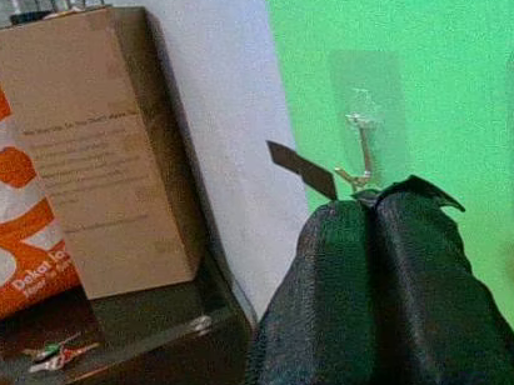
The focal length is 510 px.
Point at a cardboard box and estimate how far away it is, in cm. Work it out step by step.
Location: (81, 78)
Edge pixels: (61, 17), (140, 288)
Apparent size = √((140 - 61)² + (288 - 17)²) = 282 px
Real size ≈ 38.6 cm
Distance from the camera = focal length · real size / apparent size = 510 · 38.6 / 282 = 69.8 cm
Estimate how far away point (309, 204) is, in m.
0.31
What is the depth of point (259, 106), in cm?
35.4
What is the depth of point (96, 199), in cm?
70.4
